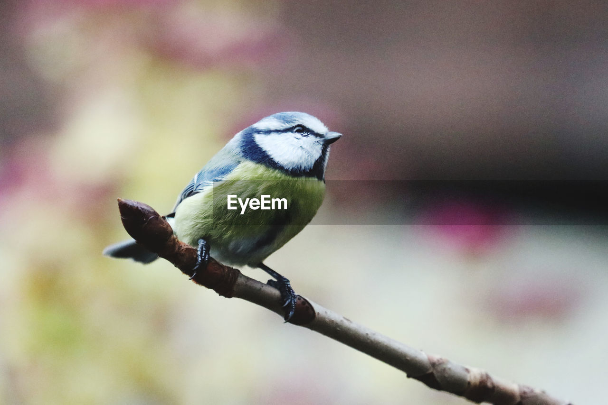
**Question:** For a two-finger grasp, how wide is the bird (millimetres)?
**Answer:** 59 millimeters

**Question:** Find the distance between the bird and the camera. Report lengths in millimetres.
**Answer:** 254 millimeters

